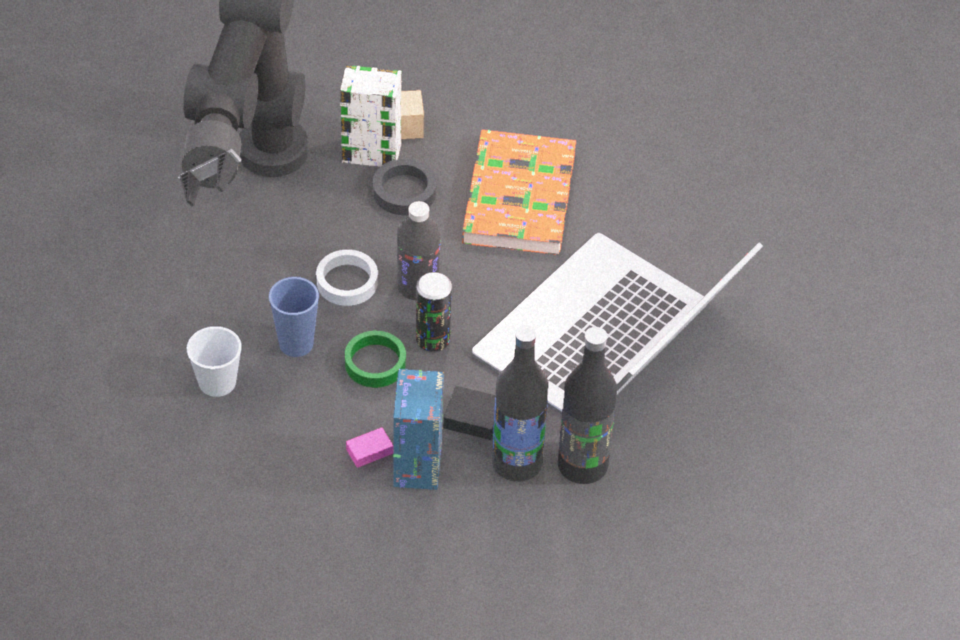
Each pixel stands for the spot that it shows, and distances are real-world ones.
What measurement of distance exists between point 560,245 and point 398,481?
545mm

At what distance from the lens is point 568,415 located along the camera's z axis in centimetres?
339.3

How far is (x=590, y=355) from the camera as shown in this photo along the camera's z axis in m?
3.303

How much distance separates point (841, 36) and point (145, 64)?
121.3 cm

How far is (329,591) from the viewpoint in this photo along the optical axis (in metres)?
3.363

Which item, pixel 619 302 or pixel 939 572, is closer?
pixel 939 572

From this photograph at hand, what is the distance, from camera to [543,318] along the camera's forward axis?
12.087ft

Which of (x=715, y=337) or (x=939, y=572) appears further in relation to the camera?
(x=715, y=337)

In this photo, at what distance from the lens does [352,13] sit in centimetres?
413.6

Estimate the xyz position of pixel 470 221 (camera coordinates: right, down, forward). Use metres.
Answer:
(-0.015, -0.158, 3.789)

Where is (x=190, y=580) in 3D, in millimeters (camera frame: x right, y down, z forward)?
(-414, 372, 3368)

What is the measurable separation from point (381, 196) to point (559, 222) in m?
0.293

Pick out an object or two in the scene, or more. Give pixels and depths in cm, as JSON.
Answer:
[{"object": "can", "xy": [433, 312], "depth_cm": 357.2}]

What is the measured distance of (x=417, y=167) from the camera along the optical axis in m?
3.868

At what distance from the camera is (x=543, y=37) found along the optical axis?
411.0cm

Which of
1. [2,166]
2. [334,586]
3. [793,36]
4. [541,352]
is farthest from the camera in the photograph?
[793,36]

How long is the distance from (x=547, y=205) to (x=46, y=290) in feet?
2.661

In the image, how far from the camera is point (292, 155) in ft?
12.673
